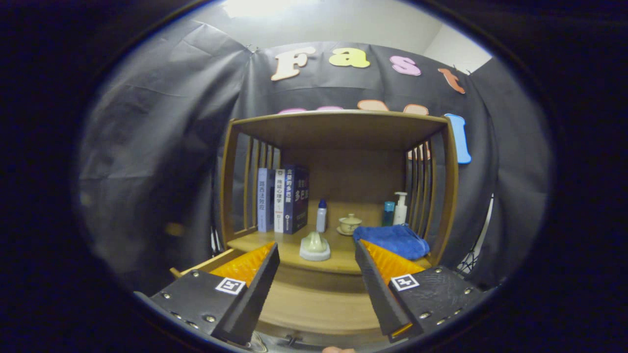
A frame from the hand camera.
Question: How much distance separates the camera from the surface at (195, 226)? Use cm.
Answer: 54.5 cm

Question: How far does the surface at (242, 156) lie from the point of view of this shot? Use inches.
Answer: 28.5 in

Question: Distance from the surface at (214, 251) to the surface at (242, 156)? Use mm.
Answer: 588 mm

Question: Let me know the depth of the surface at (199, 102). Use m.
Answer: 0.494 m

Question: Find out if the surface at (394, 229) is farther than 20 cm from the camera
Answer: Yes

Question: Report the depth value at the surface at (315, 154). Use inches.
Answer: 26.6 in

